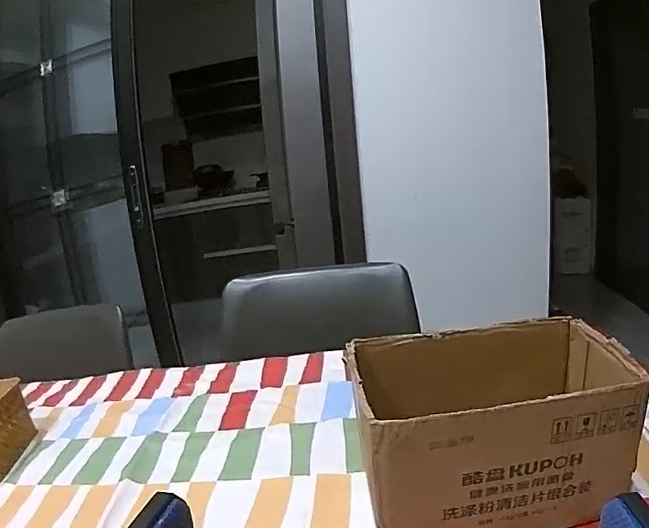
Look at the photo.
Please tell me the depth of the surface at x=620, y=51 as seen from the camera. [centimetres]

270.9

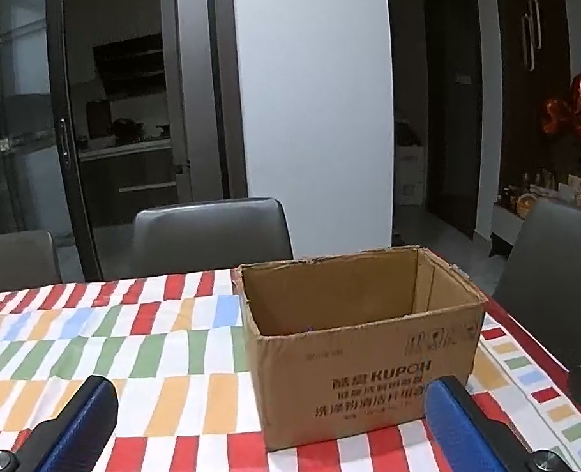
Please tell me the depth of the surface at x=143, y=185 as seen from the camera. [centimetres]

339.0

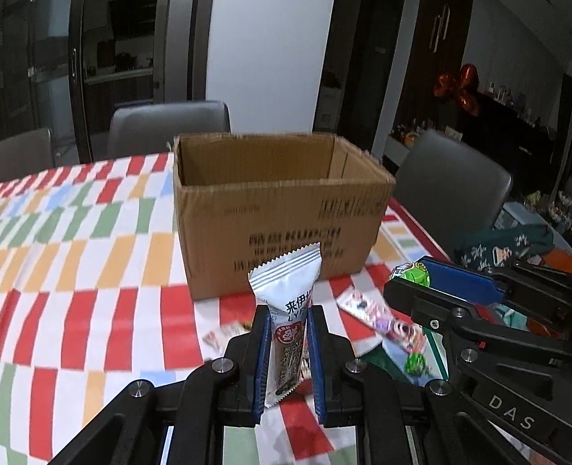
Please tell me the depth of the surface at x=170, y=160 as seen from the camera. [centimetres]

61.1

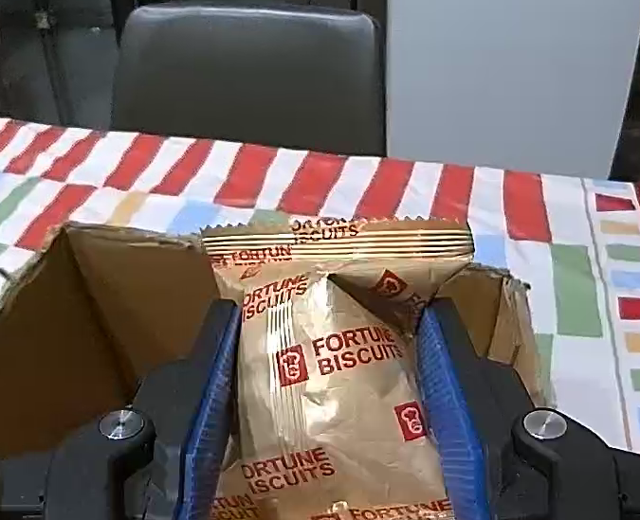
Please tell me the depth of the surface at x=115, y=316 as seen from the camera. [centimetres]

32.6

